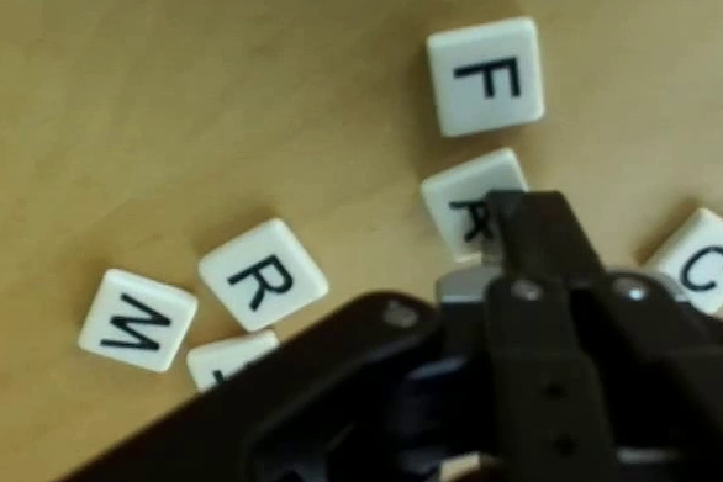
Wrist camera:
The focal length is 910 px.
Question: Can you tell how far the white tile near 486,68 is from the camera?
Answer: approx. 15 cm

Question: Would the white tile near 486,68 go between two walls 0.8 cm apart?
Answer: no

